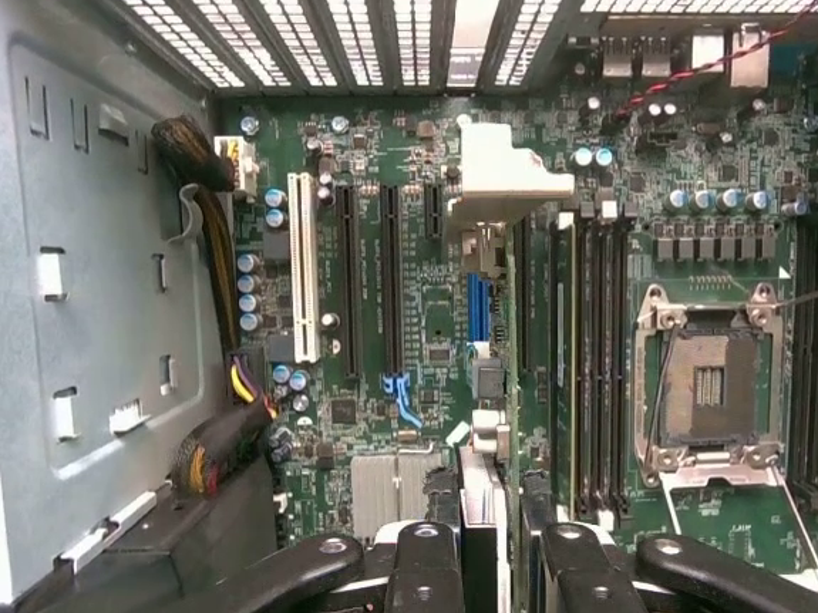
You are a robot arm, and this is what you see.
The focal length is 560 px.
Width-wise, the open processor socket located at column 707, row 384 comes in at 7.7 centimeters.
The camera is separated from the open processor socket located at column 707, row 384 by 28.0 centimeters.
